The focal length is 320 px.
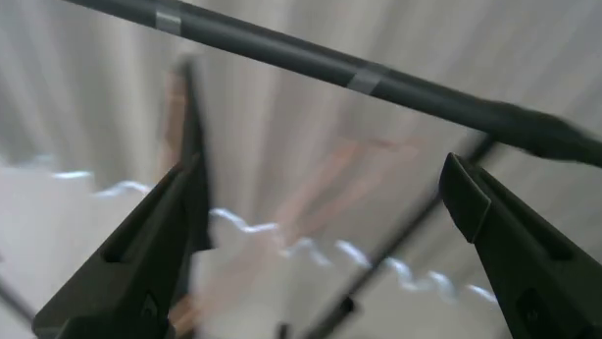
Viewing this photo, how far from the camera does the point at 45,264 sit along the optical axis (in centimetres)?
108.7

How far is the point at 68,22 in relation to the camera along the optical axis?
87.2cm

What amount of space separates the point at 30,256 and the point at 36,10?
2.654 feet

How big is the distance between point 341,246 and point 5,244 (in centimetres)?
125.6

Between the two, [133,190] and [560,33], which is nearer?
[560,33]

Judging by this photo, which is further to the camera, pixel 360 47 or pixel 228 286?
pixel 228 286

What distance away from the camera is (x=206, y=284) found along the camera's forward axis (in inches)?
46.60

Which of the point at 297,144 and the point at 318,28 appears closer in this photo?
the point at 318,28

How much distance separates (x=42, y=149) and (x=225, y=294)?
38.42 inches

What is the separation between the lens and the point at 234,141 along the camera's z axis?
108.0 cm

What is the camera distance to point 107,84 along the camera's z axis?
1012 millimetres

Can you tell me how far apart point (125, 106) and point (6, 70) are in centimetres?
38.6

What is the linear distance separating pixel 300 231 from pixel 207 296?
1.392 ft

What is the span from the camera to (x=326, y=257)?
1363mm

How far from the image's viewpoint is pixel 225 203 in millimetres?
1340

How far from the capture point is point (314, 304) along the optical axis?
123.3 cm

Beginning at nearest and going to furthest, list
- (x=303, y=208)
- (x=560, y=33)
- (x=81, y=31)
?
(x=560, y=33) < (x=81, y=31) < (x=303, y=208)

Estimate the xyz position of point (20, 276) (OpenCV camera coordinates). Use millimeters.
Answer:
(-944, 360, 1045)

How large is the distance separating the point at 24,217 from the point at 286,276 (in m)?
1.02

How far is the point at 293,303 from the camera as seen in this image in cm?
121.5

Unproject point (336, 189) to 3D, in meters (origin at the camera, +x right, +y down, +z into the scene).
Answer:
(0.125, 0.069, 1.112)

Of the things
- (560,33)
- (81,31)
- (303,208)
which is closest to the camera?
(560,33)

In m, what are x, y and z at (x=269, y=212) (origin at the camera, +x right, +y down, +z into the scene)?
(-0.131, 0.179, 1.312)
